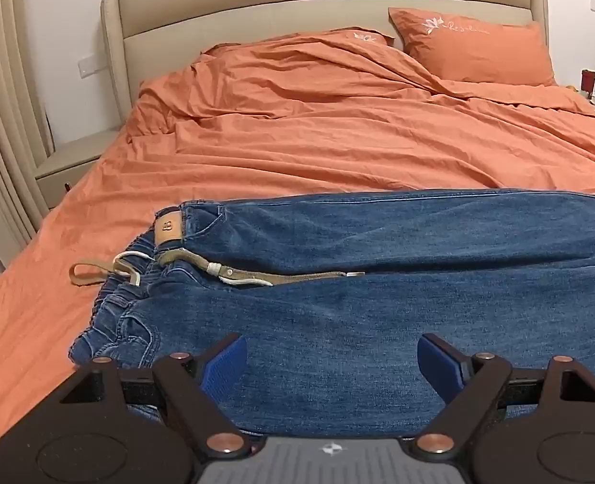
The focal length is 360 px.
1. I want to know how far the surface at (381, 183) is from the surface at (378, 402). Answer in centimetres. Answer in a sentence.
The distance separating the surface at (381, 183) and the surface at (378, 402) is roughly 40.5 cm.
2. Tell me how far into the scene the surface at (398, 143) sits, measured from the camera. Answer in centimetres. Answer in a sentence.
The distance from the camera to the surface at (398, 143) is 73.5 cm.
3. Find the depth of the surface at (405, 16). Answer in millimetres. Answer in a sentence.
Along the camera's viewing axis, the surface at (405, 16) is 1131 mm out.
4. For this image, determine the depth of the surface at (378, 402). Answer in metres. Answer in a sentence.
The distance from the camera to the surface at (378, 402) is 0.289 m.
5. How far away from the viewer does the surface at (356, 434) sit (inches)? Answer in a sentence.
Measured from the camera, the surface at (356, 434) is 10.5 in away.
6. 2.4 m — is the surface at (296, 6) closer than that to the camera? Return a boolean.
True
